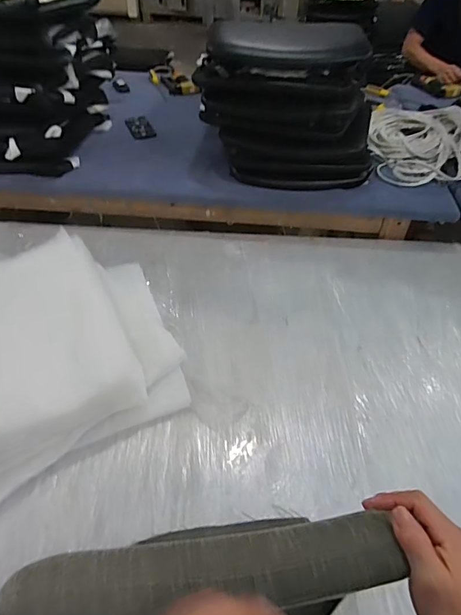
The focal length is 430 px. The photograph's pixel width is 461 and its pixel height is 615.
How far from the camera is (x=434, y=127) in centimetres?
150.1

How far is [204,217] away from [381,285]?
59.0 cm

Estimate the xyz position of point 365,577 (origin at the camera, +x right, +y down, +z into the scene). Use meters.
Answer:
(0.128, 0.253, 0.409)

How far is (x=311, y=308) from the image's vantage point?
116.1cm

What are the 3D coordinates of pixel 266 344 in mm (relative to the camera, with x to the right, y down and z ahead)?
(90, 92, 1072)

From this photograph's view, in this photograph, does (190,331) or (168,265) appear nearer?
(190,331)

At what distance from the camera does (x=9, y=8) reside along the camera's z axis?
1.088 metres

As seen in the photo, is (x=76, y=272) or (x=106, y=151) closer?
(x=76, y=272)

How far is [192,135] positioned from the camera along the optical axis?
1537 mm

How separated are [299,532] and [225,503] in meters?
0.416

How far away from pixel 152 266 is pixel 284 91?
0.590 metres

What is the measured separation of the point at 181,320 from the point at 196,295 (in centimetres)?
9.3

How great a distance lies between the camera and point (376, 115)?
168.8 cm

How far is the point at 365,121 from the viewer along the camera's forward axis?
1306 millimetres

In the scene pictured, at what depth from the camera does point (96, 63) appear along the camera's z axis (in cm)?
139.8

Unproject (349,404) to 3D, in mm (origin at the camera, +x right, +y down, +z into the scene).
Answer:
(265, 215, 957)

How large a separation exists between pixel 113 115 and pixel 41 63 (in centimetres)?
45.7

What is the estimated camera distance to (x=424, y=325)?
44.07 inches

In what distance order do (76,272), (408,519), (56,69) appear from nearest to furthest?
(408,519) < (76,272) < (56,69)

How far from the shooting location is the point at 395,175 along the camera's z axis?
4.455 feet

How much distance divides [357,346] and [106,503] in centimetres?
66.3

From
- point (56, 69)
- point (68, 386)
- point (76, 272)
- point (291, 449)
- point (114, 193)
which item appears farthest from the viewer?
point (114, 193)

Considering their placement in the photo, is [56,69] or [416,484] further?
[56,69]
